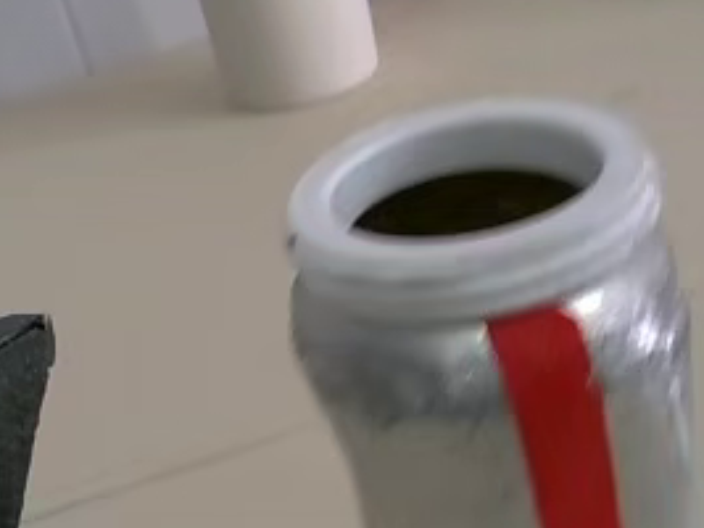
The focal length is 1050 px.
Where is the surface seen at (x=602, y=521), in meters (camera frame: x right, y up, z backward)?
(0.029, -0.030, -0.122)

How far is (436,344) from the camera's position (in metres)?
0.116

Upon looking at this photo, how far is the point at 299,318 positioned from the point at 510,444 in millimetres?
31

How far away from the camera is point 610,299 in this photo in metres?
0.118

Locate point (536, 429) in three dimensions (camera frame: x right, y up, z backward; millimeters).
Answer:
(20, -18, -114)

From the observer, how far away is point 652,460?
0.415ft

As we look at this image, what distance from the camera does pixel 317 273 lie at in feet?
0.406

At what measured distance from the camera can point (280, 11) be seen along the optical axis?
502 mm

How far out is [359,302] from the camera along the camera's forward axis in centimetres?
11.9

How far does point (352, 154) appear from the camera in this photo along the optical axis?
5.57 inches

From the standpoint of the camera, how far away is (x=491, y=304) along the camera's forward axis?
0.114m

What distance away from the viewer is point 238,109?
1.781ft

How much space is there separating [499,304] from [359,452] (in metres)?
0.027

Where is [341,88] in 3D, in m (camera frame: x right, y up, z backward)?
(-0.005, 0.088, -0.525)
